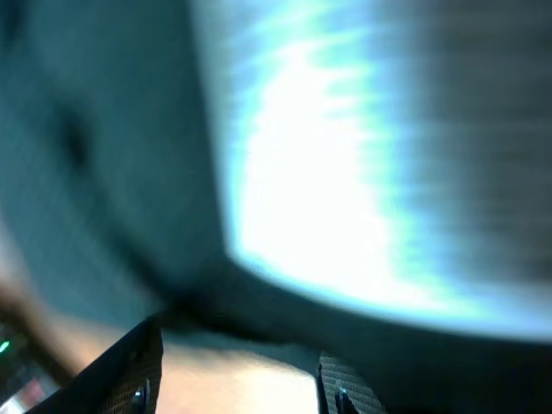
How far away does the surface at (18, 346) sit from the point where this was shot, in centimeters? Approx. 36 cm
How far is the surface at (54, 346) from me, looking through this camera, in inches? Approx. 14 in
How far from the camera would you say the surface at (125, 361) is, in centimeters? Approx. 7 cm
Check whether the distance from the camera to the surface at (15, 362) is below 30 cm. Nope
